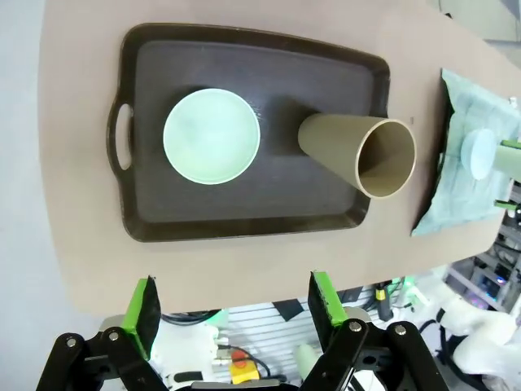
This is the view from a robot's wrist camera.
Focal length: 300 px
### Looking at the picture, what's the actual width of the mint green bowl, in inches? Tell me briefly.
About 4.4 in.

